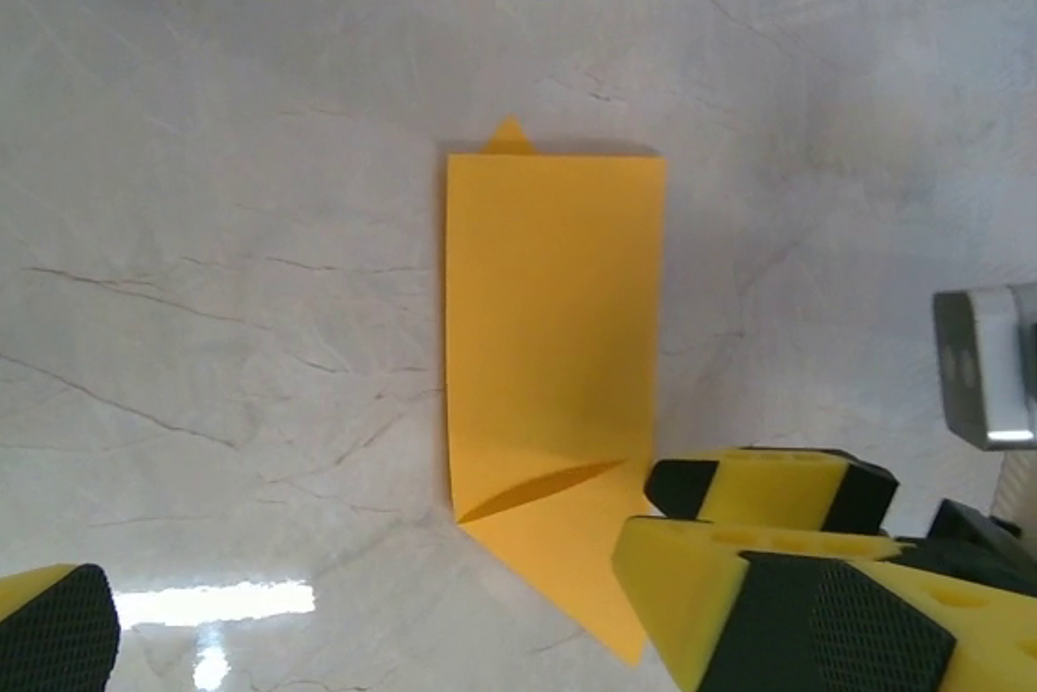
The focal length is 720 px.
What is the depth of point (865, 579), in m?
0.08
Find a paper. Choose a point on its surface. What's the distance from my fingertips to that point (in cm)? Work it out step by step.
Where the fingertips would meet: at (462, 600), depth ≈ 9.3 cm
Paper: at (553, 237), depth ≈ 21.1 cm
Forward = object depth − fingertip depth = 21.1 − 9.3 = 11.8 cm
Right of the fingertips ≈ 2.8 cm
Down from the fingertips ≈ -6.1 cm
Straight-line distance = √(forward² + right² + down²) = √(11.8² + 2.8² + (-6.1)²) = 13.6 cm
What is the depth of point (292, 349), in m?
0.16
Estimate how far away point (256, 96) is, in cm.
14.8
